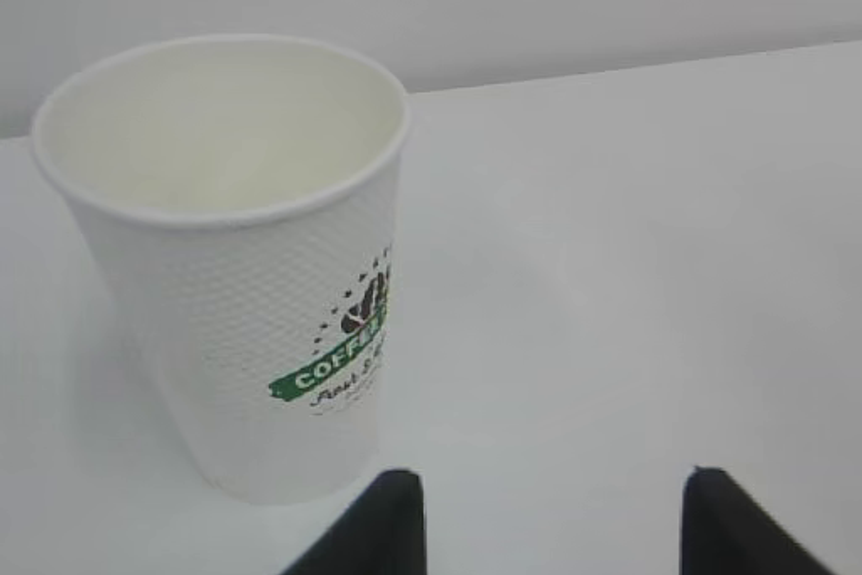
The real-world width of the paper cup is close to 0.070 meters.
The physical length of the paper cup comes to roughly 0.112 meters.
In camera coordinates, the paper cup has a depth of 0.179 meters.
